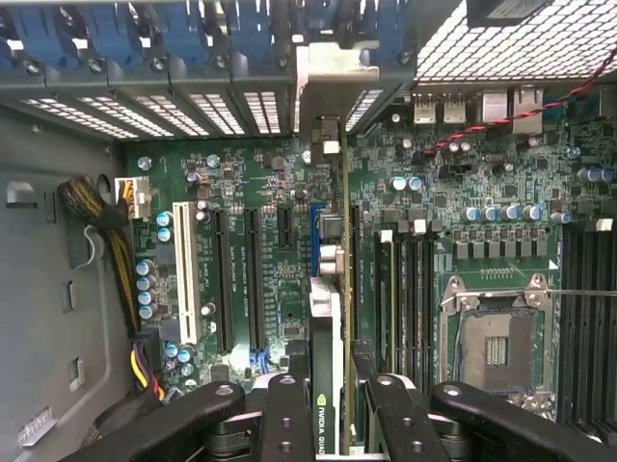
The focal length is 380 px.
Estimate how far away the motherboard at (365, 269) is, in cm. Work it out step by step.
Physical size: about 27.1 cm
Edge pixels: (137, 269), (561, 269)
Size in the image = 561 - 137 = 424 px
Depth = focal length * physical size / size in the image = 380 * 27.1 / 424 = 24.3 cm
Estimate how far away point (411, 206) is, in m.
0.241
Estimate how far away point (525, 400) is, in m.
0.250
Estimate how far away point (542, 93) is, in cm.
20.9
